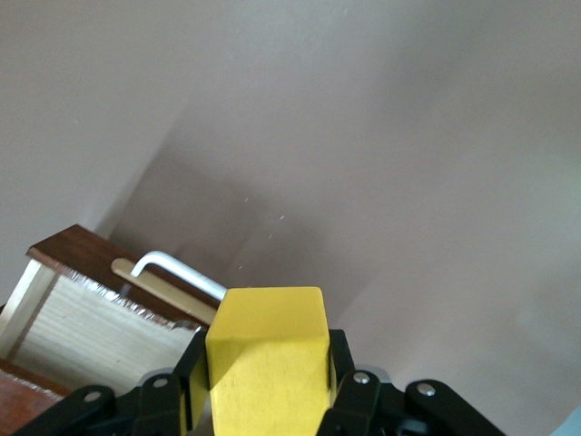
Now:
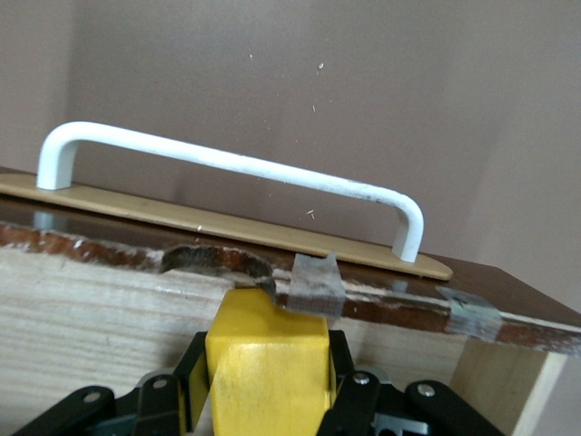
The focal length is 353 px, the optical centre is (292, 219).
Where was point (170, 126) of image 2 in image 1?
[187, 217]
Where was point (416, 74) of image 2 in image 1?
[330, 238]
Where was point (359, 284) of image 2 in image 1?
hidden
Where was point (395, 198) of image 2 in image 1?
hidden
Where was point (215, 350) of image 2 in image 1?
moved
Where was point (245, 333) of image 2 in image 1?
moved
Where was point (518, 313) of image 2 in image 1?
hidden
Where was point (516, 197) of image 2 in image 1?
[366, 318]
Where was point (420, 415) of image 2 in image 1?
on the gripper
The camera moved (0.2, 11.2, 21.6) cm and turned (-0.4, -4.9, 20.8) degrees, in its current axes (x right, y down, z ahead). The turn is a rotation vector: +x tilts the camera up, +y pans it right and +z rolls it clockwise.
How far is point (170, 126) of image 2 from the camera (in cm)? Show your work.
Match in image 1: (187, 217)
Lens distortion: small
With the camera's turn undone = (187, 217) rotated by (0.4, 4.9, -20.8) degrees = (224, 246)
Parallax in y = 246 − 126 = 120 px
Pixels from centre = 246 − 219 = 27 px
Depth = (focal length × move down − pixels from centre × move ahead) / parallax = (353 × 11.2 − 27 × 21.6) / 120 = (3953.6 − 583.2) / 120 = 3370.4 / 120 = 28.1 cm
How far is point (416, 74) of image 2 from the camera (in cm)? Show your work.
Match in image 1: (330, 238)
Lens distortion: small
With the camera's turn undone = (330, 238) rotated by (0.4, 4.9, -20.8) degrees = (364, 215)
Parallax in y = 215 − 74 = 141 px
Pixels from centre = 215 − 219 = -4 px
Depth = (focal length × move down − pixels from centre × move ahead) / parallax = (353 × 11.2 − (-4) × 21.6) / 141 = (3953.6 − (-86.4)) / 141 = 4040 / 141 = 28.7 cm
